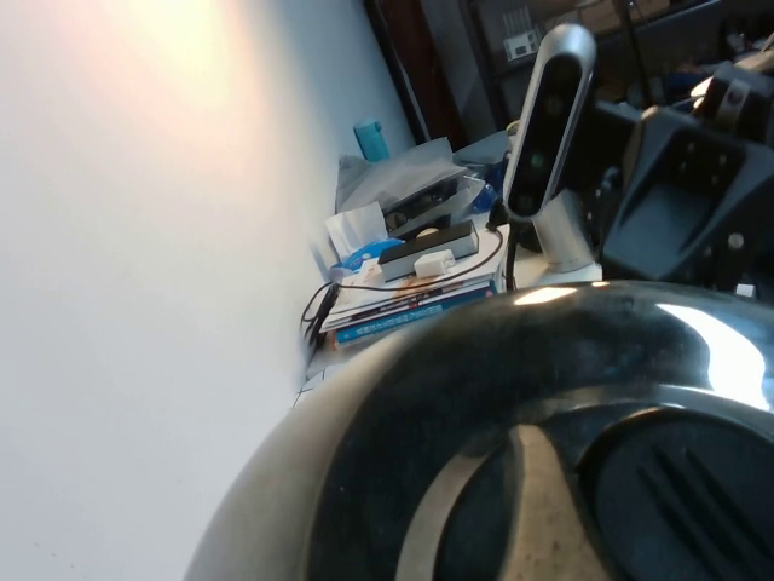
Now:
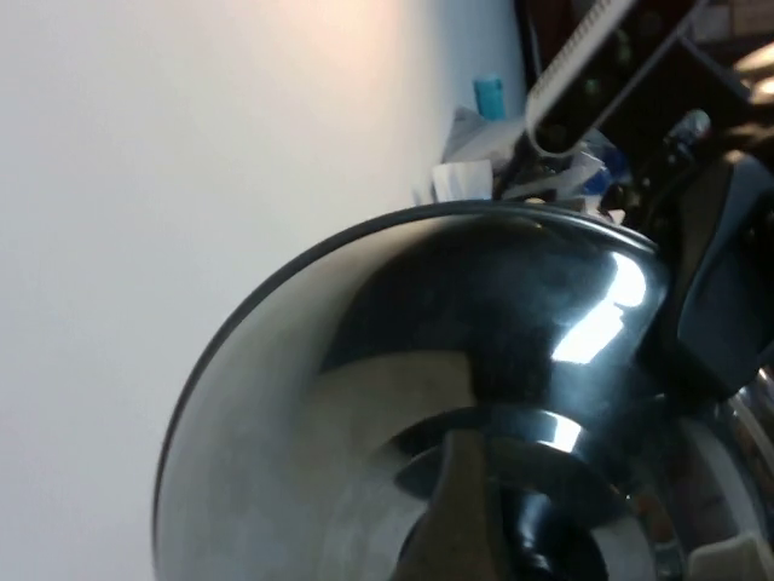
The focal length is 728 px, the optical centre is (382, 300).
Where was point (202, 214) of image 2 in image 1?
[83, 328]
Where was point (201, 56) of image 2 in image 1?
[51, 172]
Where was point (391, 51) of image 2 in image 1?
[258, 120]
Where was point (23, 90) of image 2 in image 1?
out of view
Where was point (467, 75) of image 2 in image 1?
[346, 123]
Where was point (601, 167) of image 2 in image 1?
[485, 185]
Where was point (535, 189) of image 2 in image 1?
[428, 219]
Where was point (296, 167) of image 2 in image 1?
[179, 255]
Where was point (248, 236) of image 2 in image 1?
[139, 337]
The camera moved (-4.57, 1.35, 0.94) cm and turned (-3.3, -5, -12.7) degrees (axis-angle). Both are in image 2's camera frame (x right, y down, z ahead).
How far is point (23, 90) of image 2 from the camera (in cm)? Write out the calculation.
Match in image 1: out of view, so can't triangulate
Estimated depth ≈ 55.8 cm
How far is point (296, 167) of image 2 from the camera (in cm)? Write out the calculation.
Match in image 1: (179, 255)
Lens distortion: small
Corrected for the turn = (179, 255) rotated by (3.3, 5, 12.7) degrees = (264, 178)
Disparity in x = 264 - 296 = -32 px
Pixels from centre = 264 - 382 = -118 px
Depth = (focal length · move right - pixels from centre · move ahead) / disparity = (728 · (-4.57) - (-118) · 0.94) / (-32) = (-3326.96 - (-110.92)) / (-32) = -3216.04 / (-32) = 100.5 cm
